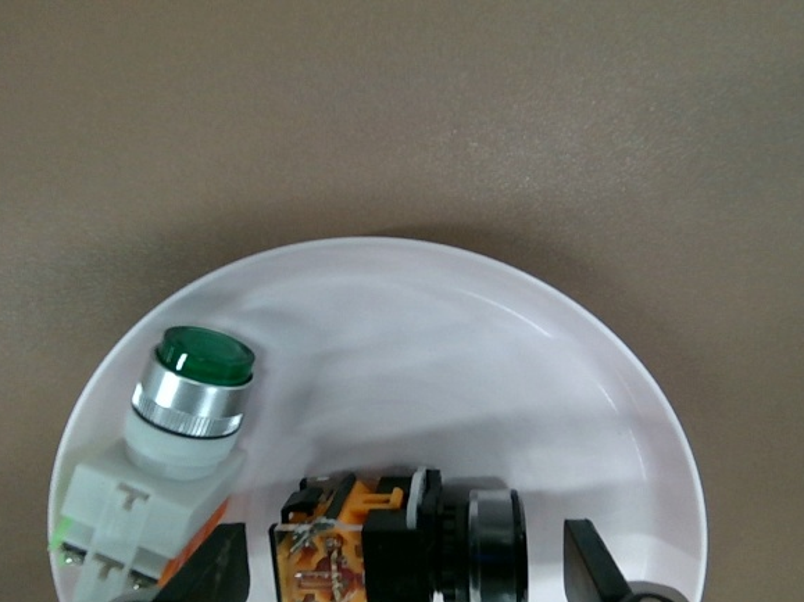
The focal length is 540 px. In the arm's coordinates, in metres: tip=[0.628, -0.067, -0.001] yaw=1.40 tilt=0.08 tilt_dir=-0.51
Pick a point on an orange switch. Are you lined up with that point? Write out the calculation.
Orange switch: pixel (395, 554)
Spot straight below the gripper: (405, 530)
Error right in the picture ~ -0.001 m
Error up in the picture ~ 0.009 m, after correcting for the viewing angle (in raw pixels, the point is below the landing spot)
Picture right, in the arm's axes = (cos(yaw), sin(yaw)) = (cos(1.40), sin(1.40)) = (0.170, 0.985)
Picture up, in the arm's axes = (-sin(yaw), cos(yaw)) = (-0.985, 0.170)
Move = error right * picture right + error up * picture up = -0.001 * (0.170, 0.985) + 0.009 * (-0.985, 0.170) = (-0.009, 0.001) m
Target = tip + move = (0.628, -0.067) + (-0.009, 0.001) = (0.619, -0.066) m
Length of the move = sqrt((-0.009)**2 + 0.001**2) = 0.009 m
Lined up (within 0.02 m)? 0.009 < 0.02, so yes
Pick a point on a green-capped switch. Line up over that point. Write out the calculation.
Green-capped switch: pixel (167, 436)
Spot straight below the gripper: (405, 530)
Error right in the picture ~ -0.055 m
Error up in the picture ~ 0.041 m
Picture right, in the arm's axes = (cos(yaw), sin(yaw)) = (cos(1.40), sin(1.40)) = (0.170, 0.985)
Picture up, in the arm's axes = (-sin(yaw), cos(yaw)) = (-0.985, 0.170)
Move = error right * picture right + error up * picture up = -0.055 * (0.170, 0.985) + 0.041 * (-0.985, 0.170) = (-0.050, -0.047) m
Target = tip + move = (0.628, -0.067) + (-0.050, -0.047) = (0.578, -0.114) m
Length of the move = sqrt((-0.050)**2 + (-0.047)**2) = 0.069 m
Lined up before the move (within 0.02 m)? 0.069 >= 0.02, so no
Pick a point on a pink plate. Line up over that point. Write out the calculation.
Pink plate: pixel (549, 361)
Spot straight below the gripper: (405, 530)
Error right in the picture ~ 0.042 m
Error up in the picture ~ 0.054 m
Picture right, in the arm's axes = (cos(yaw), sin(yaw)) = (cos(1.40), sin(1.40)) = (0.170, 0.985)
Picture up, in the arm's axes = (-sin(yaw), cos(yaw)) = (-0.985, 0.170)
Move = error right * picture right + error up * picture up = 0.042 * (0.170, 0.985) + 0.054 * (-0.985, 0.170) = (-0.046, 0.051) m
Target = tip + move = (0.628, -0.067) + (-0.046, 0.051) = (0.582, -0.016) m
Length of the move = sqrt((-0.046)**2 + 0.051**2) = 0.069 m
Lined up before the move (within 0.02 m)? 0.069 >= 0.02, so no
